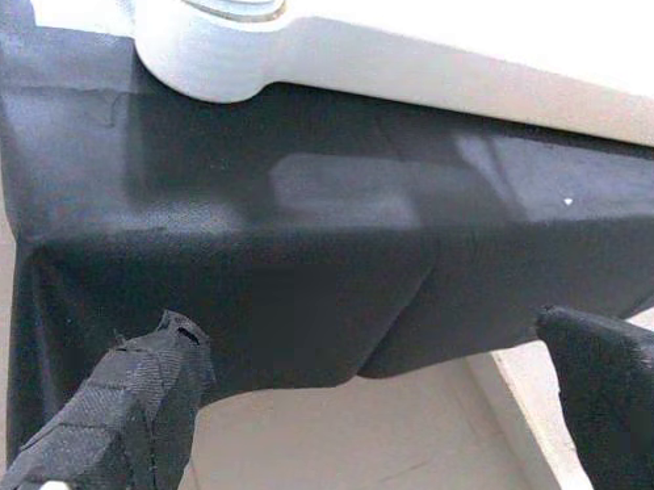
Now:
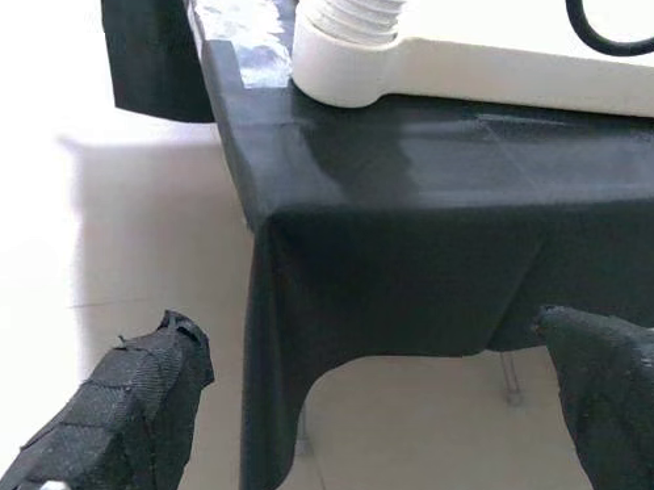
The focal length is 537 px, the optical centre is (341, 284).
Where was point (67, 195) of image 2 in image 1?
out of view
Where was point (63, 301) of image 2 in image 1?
out of view
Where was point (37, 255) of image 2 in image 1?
out of view
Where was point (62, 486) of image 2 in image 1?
on the gripper
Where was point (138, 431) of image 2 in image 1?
on the gripper
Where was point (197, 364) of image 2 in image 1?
on the gripper
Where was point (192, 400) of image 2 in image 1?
on the gripper
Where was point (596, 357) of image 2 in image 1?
on the gripper
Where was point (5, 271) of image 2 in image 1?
out of view
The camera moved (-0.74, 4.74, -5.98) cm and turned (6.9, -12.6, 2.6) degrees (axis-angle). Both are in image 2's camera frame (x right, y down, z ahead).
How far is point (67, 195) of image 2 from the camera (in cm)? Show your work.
Same point in image 1: out of view, so can't triangulate
Depth by eye ≈ 107.4 cm
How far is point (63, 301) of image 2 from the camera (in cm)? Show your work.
Same point in image 1: out of view, so can't triangulate
Depth by eye ≈ 92.9 cm
